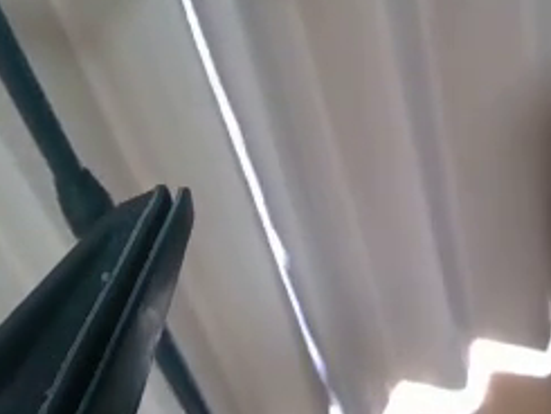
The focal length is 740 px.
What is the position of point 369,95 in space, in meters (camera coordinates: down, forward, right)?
(-0.117, 0.770, 0.101)

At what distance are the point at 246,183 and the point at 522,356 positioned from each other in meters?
0.59

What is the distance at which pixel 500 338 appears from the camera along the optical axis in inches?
41.93

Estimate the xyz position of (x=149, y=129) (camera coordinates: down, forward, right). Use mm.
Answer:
(-73, 727, -115)

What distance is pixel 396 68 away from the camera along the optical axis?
0.76m

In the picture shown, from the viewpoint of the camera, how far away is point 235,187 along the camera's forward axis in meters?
0.79

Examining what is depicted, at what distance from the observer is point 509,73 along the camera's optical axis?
0.81m

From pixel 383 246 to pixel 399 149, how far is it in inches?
5.35

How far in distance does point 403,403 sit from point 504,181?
0.40 meters

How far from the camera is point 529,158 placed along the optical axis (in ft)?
2.88

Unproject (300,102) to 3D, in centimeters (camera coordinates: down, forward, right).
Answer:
(-10.6, 75.8, 2.8)

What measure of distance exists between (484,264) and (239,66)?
454mm

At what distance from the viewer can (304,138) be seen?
2.571 feet

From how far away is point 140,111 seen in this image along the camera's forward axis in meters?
0.71

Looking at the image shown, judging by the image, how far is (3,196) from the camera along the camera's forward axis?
2.383 ft

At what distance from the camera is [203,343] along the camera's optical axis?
2.960 ft

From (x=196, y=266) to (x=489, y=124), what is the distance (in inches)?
14.56

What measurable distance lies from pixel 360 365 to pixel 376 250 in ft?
0.66
